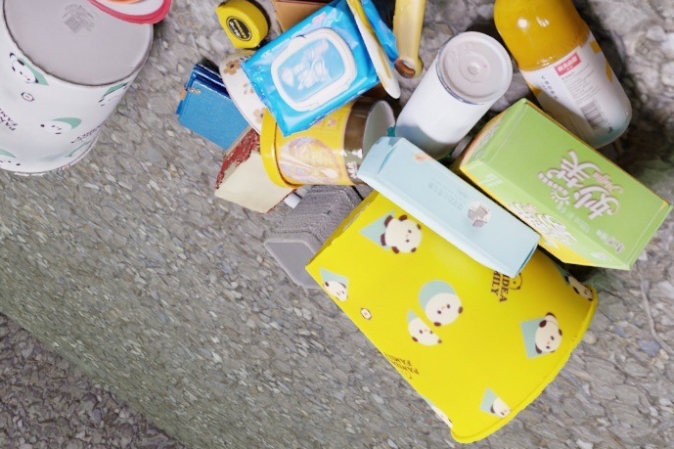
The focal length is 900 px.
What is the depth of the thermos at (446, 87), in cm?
86.2
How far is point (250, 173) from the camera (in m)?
1.11
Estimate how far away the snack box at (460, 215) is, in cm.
86.9
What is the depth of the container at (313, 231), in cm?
117.1
